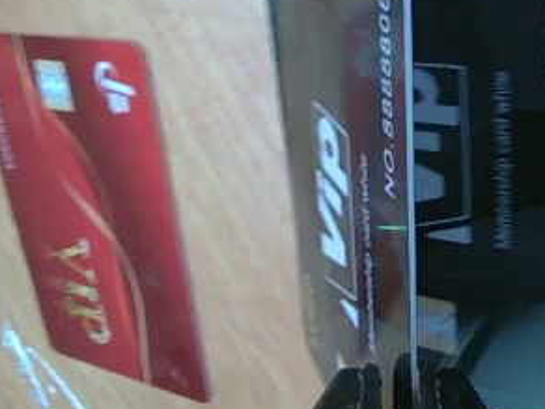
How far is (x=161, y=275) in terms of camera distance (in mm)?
166

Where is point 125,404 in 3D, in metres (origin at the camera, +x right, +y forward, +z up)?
(-0.036, 0.197, -0.050)

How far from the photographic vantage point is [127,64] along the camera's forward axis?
5.67 inches

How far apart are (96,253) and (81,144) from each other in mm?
27

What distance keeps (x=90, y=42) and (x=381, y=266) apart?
87 millimetres

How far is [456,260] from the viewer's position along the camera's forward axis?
0.116 m

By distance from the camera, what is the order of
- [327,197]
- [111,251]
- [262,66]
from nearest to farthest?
1. [327,197]
2. [262,66]
3. [111,251]

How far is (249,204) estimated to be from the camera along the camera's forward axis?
5.54 inches

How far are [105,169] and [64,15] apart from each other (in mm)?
32

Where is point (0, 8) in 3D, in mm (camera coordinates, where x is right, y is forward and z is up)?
(-55, 159, 41)

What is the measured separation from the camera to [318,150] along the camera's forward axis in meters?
0.097

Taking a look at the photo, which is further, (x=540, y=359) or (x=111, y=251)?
(x=111, y=251)

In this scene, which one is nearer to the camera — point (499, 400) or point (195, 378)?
point (499, 400)

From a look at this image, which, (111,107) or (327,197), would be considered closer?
(327,197)

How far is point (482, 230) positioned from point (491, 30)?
0.104 ft

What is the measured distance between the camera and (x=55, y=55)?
0.155m

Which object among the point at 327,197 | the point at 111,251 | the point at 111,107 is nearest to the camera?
the point at 327,197

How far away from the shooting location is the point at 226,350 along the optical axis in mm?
164

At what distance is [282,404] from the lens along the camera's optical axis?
16.1cm

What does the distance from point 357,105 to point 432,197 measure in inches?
1.40

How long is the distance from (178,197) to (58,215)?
0.040 metres

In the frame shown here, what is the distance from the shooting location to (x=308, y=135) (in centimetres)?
9.9

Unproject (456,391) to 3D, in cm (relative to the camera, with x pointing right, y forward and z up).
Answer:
(2.1, 8.3, -2.1)
